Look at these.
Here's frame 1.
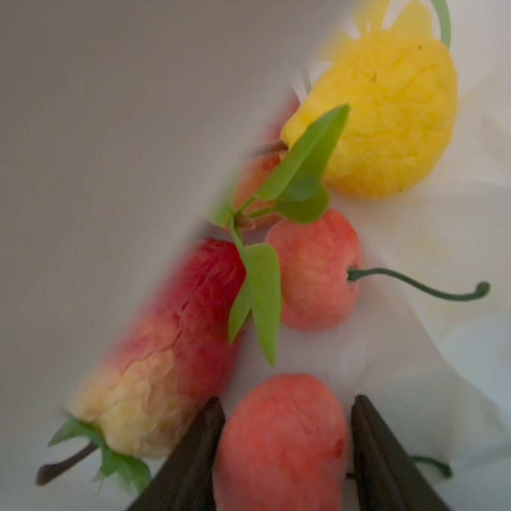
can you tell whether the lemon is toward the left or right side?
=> Right.
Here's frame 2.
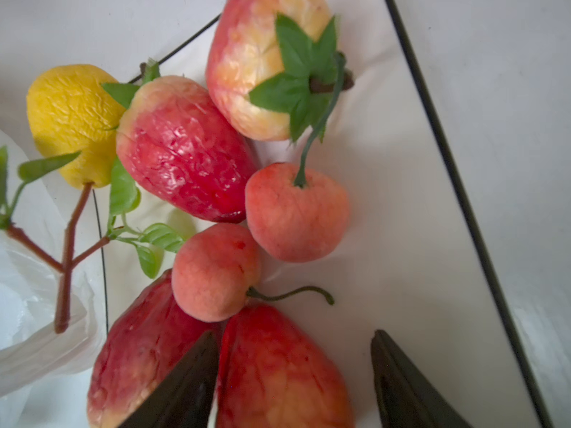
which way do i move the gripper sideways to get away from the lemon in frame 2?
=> Right.
